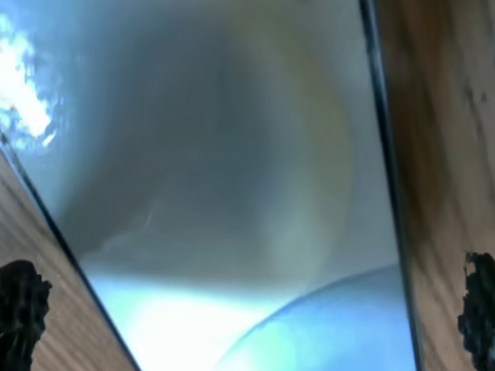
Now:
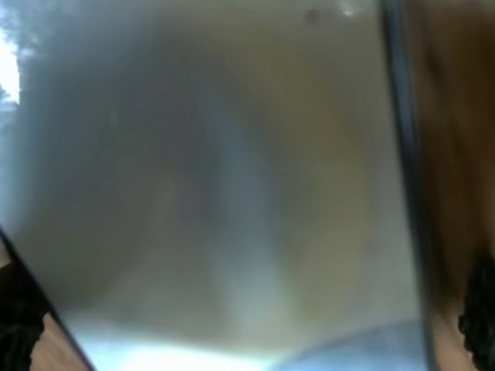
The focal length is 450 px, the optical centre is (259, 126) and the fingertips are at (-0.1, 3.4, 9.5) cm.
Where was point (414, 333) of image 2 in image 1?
[394, 279]
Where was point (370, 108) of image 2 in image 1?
[350, 74]
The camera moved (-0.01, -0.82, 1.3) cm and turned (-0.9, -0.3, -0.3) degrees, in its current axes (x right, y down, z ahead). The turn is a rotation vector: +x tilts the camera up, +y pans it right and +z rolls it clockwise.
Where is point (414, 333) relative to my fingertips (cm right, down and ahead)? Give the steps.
Same point in image 1: (394, 279)
Lens distortion: small
With the camera's turn undone = (394, 279) rotated by (0.9, 0.3, 0.3) degrees = (395, 272)
Shift in y = 272 − 333 = -61 px
Pixels from centre = 272 − 126 = 146 px
Depth = (focal length × move down − pixels from centre × move ahead) ÷ shift = (450 × (-0.82) − 146 × 1.3) ÷ (-61) = (-369 − 189.8) ÷ (-61) = -558.8 ÷ (-61) = 9.2 cm
Right of the camera = (x − centre x) × depth ÷ focal length = (414 − 259) × 9.2 ÷ 450 = 3.2 cm
Down from the camera = (y − centre y) × depth ÷ focal length = (333 − 126) × 9.2 ÷ 450 = 4.2 cm
From the fingertips = (right, down, depth) − fingertips = (3.2, 4.2, 9.2) − (-0.1, 3.4, 9.5) = (3.3, 0.8, -0.3) cm
Is that point where the fingertips would close? maybe
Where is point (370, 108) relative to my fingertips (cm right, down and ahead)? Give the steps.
Same point in image 1: (350, 74)
Lens distortion: small
With the camera's turn undone = (350, 74) rotated by (0.9, 0.3, 0.3) degrees = (353, 67)
Shift in y = 67 − 108 = -41 px
Pixels from centre = 67 − 126 = -59 px
Depth = (focal length × move down − pixels from centre × move ahead) ÷ shift = (450 × (-0.82) − (-59) × 1.3) ÷ (-41) = (-369 − (-76.7)) ÷ (-41) = -292.3 ÷ (-41) = 7.1 cm
Right of the camera = (x − centre x) × depth ÷ focal length = (370 − 259) × 7.1 ÷ 450 = 1.8 cm
Down from the camera = (y − centre y) × depth ÷ focal length = (108 − 126) × 7.1 ÷ 450 = -0.3 cm
From the fingertips = (right, down, depth) − fingertips = (1.8, -0.3, 7.1) − (-0.1, 3.4, 9.5) = (1.9, -3.7, -2.4) cm
Is that point where the fingertips would close? no
